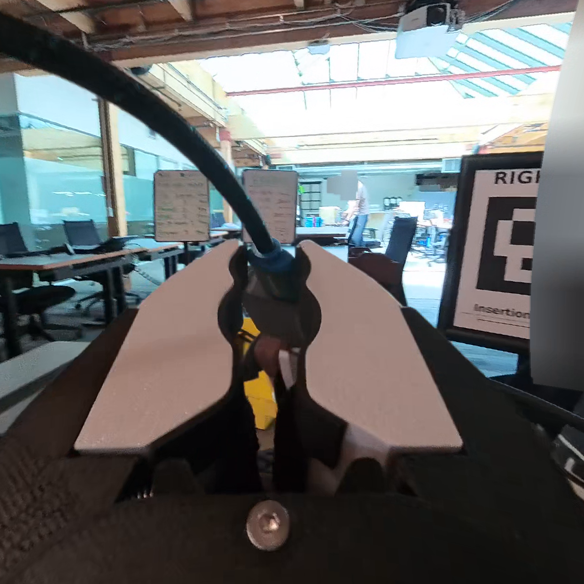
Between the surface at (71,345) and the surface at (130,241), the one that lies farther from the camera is the surface at (130,241).
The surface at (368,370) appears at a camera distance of 0.079 m.
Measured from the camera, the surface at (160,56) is 4.105 m away.
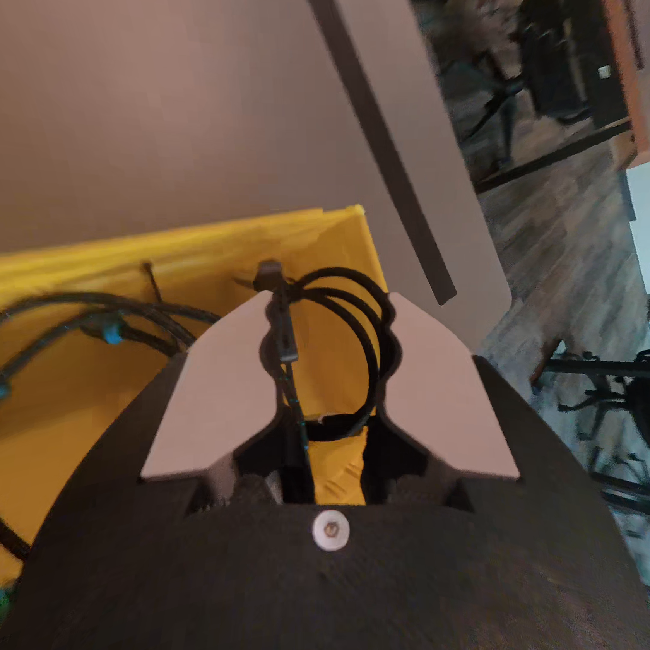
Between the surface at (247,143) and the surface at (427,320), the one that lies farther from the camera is the surface at (247,143).
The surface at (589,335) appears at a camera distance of 2.572 m.
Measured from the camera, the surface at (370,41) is 0.380 m away.
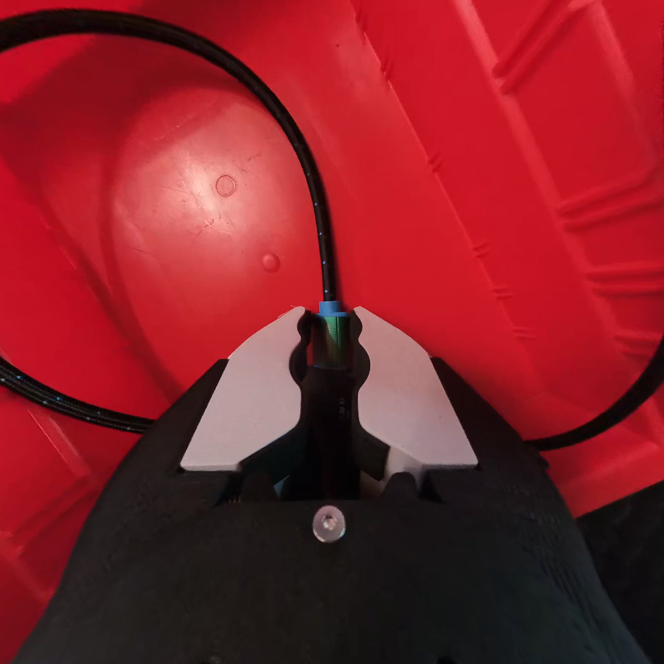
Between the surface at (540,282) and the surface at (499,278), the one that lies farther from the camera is the surface at (499,278).
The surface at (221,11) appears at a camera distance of 0.129 m.
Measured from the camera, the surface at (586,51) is 0.064 m away.
